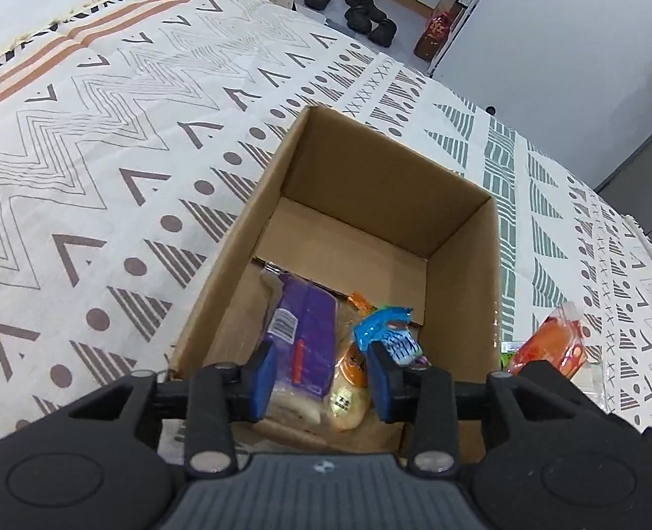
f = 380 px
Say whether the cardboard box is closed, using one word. No
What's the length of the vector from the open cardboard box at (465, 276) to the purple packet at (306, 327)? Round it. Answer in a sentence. That's roughly 12 cm.
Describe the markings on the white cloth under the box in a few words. triangles, dots, zigzags and stripes
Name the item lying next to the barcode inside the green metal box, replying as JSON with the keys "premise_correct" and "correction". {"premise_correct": false, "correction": "The box is brown cardboard, not green metal; the barcode is on a purple packet inside it."}
